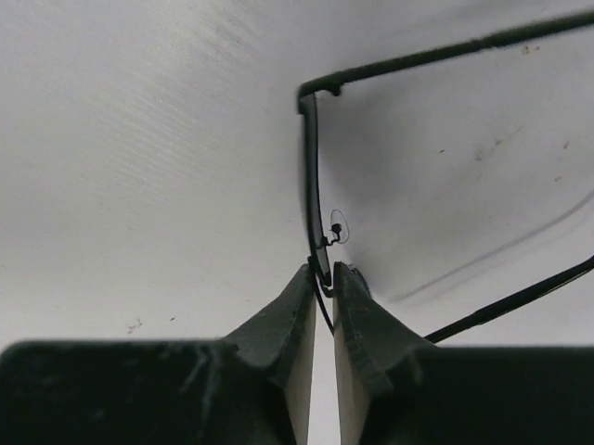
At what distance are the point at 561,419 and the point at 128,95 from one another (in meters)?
0.16

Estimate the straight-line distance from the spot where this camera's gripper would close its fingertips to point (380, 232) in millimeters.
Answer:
51

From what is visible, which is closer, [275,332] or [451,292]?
[275,332]

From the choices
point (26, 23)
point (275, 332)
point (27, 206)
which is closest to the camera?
point (275, 332)

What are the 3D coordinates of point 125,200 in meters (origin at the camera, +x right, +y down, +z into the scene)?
(-0.074, -0.010, 0.179)

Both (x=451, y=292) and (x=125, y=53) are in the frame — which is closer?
(x=125, y=53)

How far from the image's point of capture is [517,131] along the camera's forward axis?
0.15 meters

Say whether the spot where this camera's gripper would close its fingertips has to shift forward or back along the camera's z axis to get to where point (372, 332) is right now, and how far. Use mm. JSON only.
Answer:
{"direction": "back", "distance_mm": 68}

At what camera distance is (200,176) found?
169mm

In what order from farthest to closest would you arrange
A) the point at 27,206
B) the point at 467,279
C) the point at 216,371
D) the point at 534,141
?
the point at 467,279 > the point at 27,206 > the point at 534,141 > the point at 216,371

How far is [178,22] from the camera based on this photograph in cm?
13.0

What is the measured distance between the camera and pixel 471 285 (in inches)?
8.36

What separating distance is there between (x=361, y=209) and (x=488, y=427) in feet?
0.51

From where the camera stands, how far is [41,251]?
0.20 meters

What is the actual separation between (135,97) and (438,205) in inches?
5.13

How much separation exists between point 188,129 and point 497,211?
5.46 inches

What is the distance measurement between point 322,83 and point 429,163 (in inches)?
2.20

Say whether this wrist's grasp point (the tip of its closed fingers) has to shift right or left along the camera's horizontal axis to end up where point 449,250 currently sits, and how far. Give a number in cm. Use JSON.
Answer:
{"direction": "right", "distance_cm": 6.8}

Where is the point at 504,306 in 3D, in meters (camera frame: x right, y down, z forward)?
(0.121, 0.049, 0.226)

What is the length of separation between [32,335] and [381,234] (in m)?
0.22

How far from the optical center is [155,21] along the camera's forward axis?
131mm

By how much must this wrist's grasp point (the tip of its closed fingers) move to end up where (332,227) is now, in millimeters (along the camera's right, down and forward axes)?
(8, -15, 37)

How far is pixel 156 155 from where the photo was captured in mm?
163

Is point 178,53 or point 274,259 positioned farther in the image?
point 274,259

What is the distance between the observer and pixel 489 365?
0.03 m

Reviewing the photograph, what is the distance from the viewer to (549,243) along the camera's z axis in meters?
0.19

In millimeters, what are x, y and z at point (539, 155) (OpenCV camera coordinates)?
(100, -28, 158)
